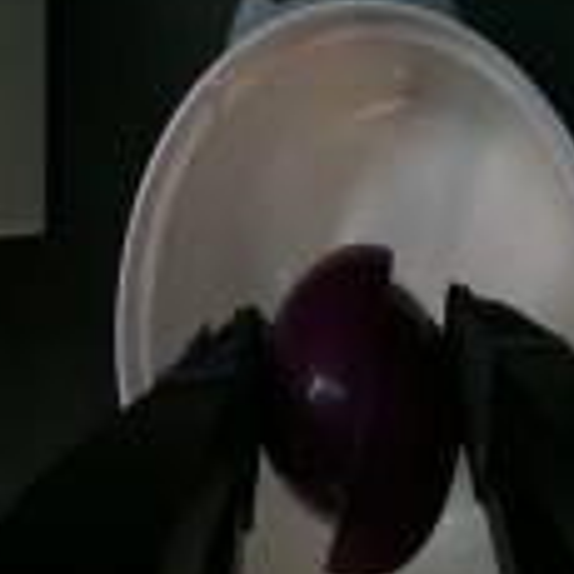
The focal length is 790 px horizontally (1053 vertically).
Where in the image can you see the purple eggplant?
[361,406]

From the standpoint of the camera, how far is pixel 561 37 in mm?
200

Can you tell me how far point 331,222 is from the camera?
214mm

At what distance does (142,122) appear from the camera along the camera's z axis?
0.784 ft

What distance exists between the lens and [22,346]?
0.853 feet

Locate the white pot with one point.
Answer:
(446, 157)

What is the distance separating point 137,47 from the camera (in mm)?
238

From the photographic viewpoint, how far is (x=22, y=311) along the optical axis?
0.259 metres

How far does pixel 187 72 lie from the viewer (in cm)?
23.3

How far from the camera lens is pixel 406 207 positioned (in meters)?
0.210

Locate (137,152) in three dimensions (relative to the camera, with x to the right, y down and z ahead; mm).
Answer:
(-45, -31, 240)

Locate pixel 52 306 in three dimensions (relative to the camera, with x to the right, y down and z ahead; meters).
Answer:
(-0.075, 0.005, 0.255)
